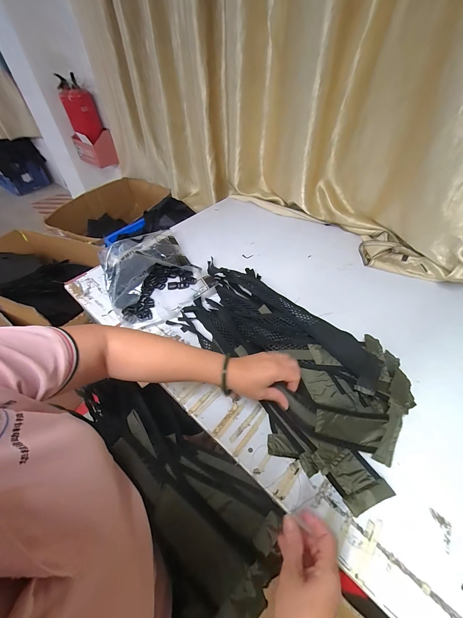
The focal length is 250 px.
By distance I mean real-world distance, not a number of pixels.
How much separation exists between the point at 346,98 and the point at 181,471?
1051 mm

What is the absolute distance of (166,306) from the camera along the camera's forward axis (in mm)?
670

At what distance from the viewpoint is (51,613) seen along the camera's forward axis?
0.172 meters

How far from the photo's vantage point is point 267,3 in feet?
2.330

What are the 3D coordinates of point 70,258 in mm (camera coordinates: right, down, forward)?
(-798, -250, 1231)

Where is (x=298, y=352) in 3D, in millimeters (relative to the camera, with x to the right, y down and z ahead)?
(139, 91, 516)

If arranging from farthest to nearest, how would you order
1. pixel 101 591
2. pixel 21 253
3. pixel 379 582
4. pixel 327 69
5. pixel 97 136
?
pixel 97 136, pixel 21 253, pixel 327 69, pixel 379 582, pixel 101 591

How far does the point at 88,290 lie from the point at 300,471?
2.267 ft

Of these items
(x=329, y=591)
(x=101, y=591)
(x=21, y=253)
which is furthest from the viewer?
(x=21, y=253)

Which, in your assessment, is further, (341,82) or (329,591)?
(341,82)

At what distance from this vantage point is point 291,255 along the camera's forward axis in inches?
31.78

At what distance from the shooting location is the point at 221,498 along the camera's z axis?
394 mm

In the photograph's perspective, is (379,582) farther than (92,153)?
No

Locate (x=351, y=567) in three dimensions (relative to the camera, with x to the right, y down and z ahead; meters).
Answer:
(0.168, 0.360, 0.345)

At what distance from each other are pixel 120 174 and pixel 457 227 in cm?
183.9

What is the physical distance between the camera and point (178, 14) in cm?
87.5

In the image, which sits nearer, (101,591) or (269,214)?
(101,591)

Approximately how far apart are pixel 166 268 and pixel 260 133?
25.64 inches

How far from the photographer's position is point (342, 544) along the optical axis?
36.0 cm

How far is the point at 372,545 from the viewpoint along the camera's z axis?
0.359 m

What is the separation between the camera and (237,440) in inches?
17.93

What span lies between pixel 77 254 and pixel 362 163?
1244 mm

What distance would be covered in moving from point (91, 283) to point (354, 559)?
2.685 feet
